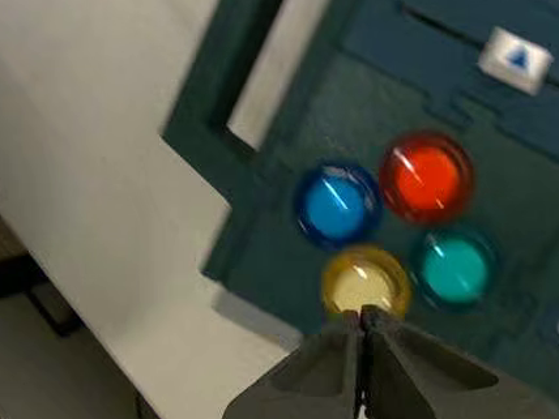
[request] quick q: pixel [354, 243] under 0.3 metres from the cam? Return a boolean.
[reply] True
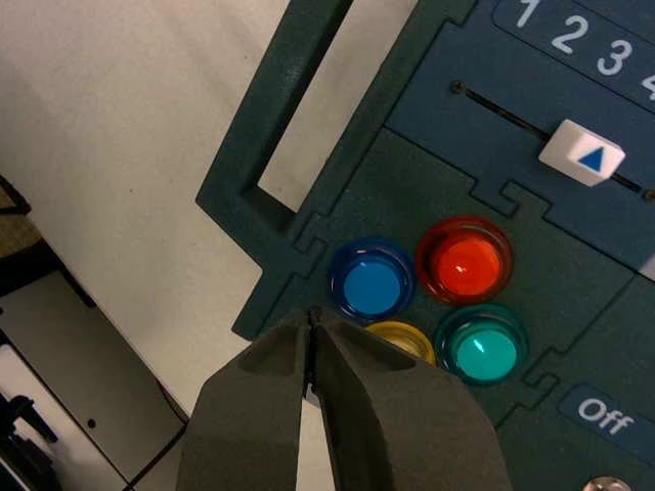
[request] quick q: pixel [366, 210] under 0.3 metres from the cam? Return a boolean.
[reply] True
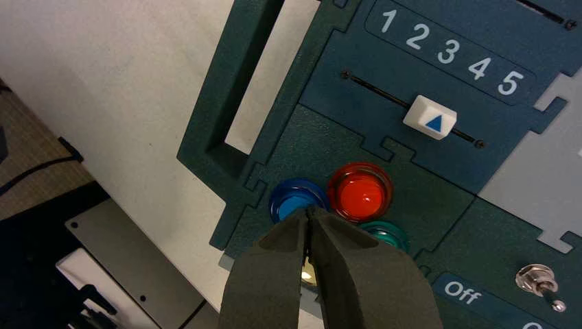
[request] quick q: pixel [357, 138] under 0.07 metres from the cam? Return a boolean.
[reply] False
